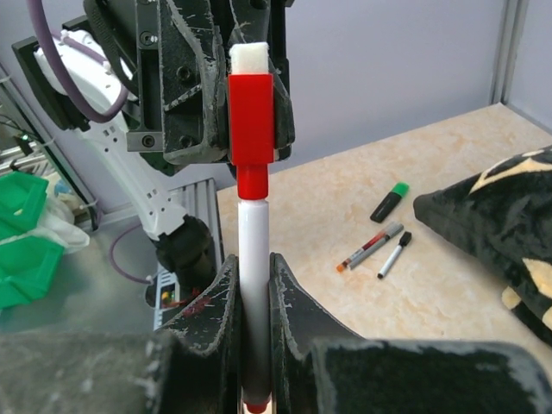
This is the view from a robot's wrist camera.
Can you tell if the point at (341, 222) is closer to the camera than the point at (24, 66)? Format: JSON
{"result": false}

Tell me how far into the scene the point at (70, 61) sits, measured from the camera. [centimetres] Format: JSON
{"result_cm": 38.3}

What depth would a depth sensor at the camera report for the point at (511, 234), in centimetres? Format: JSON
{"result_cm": 46.3}

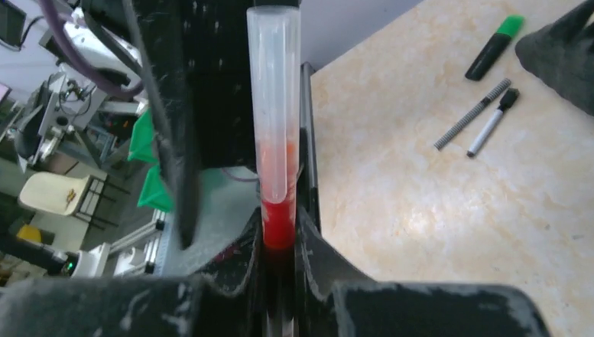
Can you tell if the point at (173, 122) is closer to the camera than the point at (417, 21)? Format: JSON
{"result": true}

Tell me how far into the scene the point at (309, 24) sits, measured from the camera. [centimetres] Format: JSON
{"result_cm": 73.5}

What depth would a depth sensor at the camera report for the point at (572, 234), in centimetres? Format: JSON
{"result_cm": 33.6}

